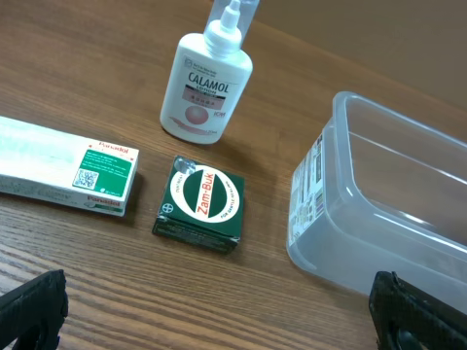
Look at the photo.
Prompt: Hooking the white-and-green carton located at (4, 155) and towing it rightward across the picture would take it which way, toward the centre or away from the centre?
Response: Toward the centre

Prompt: If this photo were printed and then turned round through a full circle, which side would the container located at (411, 204) be on, left or right?
Response: Right

